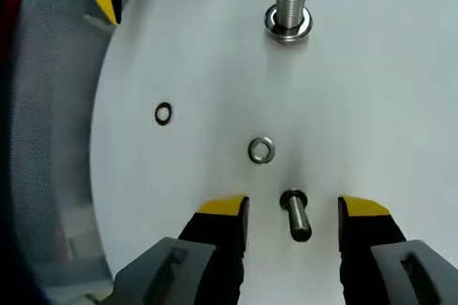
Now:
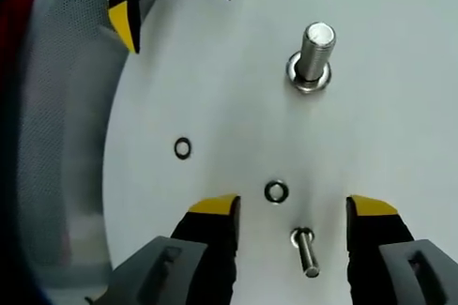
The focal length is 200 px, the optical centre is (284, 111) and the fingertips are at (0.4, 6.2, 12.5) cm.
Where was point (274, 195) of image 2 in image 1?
[259, 155]
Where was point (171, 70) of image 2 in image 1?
[152, 41]
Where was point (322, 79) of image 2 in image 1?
[303, 26]
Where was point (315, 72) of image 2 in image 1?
[294, 18]
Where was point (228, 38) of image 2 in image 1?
[207, 2]
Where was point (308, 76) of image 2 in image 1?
[287, 23]
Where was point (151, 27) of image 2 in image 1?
[134, 5]
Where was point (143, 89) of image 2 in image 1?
[126, 63]
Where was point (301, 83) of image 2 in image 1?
[281, 32]
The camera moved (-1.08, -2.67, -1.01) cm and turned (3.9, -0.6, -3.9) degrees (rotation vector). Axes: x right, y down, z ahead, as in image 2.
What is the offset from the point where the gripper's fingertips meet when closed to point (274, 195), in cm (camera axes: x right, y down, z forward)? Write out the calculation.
Match in image 1: (259, 155)
Lens distortion: too large to triangulate
Depth ≈ 14.8 cm
Right of the camera ≈ -0.8 cm
Down from the camera ≈ 6.7 cm
Offset = (right, down, depth) - fingertips = (-0.8, 6.7, 14.8) - (0.4, 6.2, 12.5) = (-1.2, 0.5, 2.3) cm
Between the fingers? no
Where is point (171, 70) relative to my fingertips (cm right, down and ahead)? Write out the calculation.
Match in image 1: (152, 41)
Lens distortion: too large to triangulate
Depth ≈ 17.2 cm
Right of the camera ≈ -11.2 cm
Down from the camera ≈ -4.0 cm
Offset = (right, down, depth) - fingertips = (-11.2, -4.0, 17.2) - (0.4, 6.2, 12.5) = (-11.6, -10.2, 4.7) cm
Between the fingers? no
